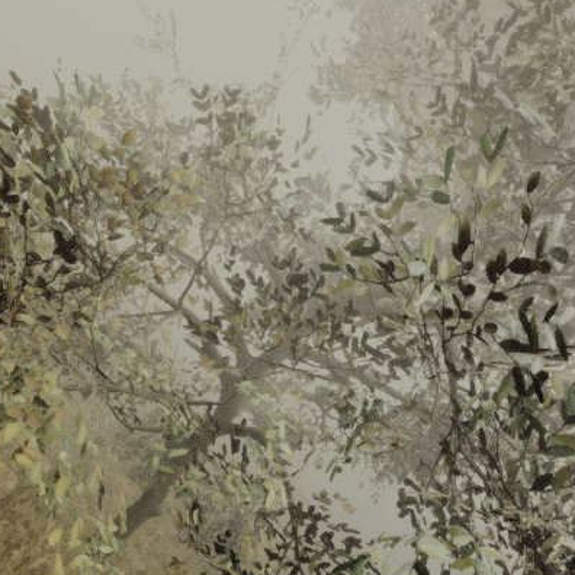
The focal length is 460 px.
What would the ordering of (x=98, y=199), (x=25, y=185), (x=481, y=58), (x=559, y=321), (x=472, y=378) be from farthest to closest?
(x=472, y=378) → (x=98, y=199) → (x=481, y=58) → (x=25, y=185) → (x=559, y=321)

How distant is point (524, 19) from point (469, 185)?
330 centimetres

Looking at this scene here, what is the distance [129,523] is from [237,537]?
5475mm

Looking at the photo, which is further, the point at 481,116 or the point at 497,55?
the point at 497,55

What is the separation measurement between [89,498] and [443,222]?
1142 cm

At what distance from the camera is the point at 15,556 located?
7.19 meters

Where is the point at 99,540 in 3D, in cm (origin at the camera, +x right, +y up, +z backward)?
(-181, -249, -451)

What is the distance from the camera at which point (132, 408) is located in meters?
7.89

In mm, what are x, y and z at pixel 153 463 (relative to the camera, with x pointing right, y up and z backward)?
(-1960, -2662, -6922)

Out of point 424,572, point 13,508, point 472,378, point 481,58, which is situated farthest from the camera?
point 13,508

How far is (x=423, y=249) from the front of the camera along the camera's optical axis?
2.33 metres

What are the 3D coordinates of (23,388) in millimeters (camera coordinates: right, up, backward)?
(-2376, -955, -4449)

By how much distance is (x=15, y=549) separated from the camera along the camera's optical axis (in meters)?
7.24

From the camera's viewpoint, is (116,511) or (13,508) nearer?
(13,508)

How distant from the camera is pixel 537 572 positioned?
3103 mm

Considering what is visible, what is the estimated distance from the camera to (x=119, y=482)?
12313 mm

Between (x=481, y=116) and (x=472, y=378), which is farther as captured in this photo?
(x=472, y=378)

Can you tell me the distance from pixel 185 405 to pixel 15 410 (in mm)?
2765

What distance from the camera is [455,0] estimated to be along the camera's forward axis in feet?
19.5

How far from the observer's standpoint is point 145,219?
9.16m
